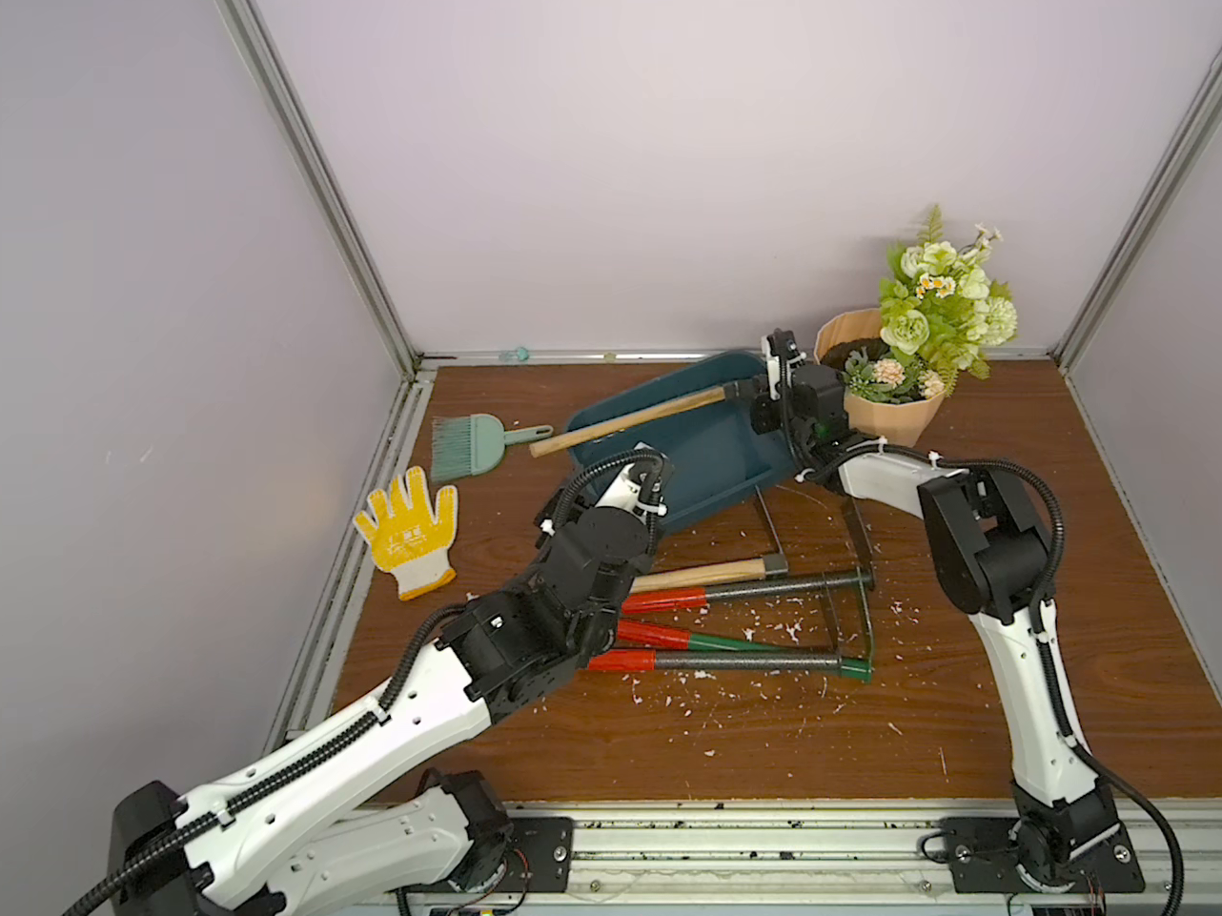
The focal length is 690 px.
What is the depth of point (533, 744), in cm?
83.7
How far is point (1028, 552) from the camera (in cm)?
62.6
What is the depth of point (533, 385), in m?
1.214
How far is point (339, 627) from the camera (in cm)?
95.3
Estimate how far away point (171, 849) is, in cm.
39.6
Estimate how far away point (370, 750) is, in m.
0.450
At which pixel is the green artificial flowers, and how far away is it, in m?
(943, 320), 0.897 m
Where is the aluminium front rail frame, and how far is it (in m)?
(628, 859), 0.765 m
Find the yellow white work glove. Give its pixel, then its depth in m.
(412, 541), 1.004 m
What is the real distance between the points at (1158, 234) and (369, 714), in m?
1.166
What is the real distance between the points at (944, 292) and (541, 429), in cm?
64.6
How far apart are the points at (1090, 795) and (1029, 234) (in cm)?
77.9
